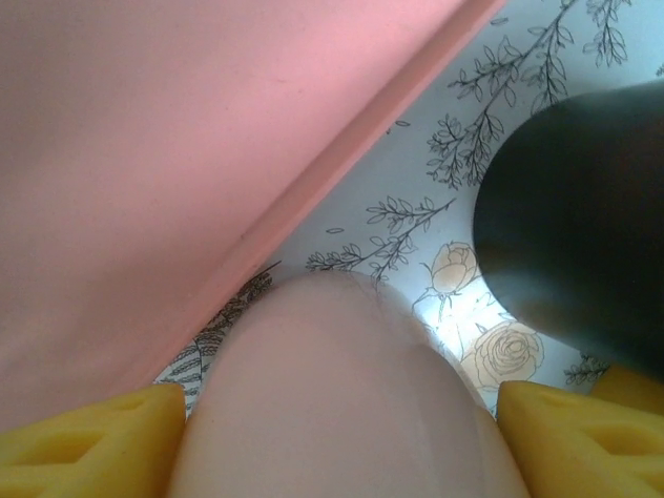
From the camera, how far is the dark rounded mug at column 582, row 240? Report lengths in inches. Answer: 3.7 inches
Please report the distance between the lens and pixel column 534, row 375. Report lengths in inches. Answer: 6.0 inches
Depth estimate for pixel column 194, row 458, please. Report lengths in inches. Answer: 2.9 inches
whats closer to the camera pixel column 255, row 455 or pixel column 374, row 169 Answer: Pixel column 255, row 455
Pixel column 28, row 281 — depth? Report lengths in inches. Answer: 5.2 inches
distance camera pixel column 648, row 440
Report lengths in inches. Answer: 2.6 inches
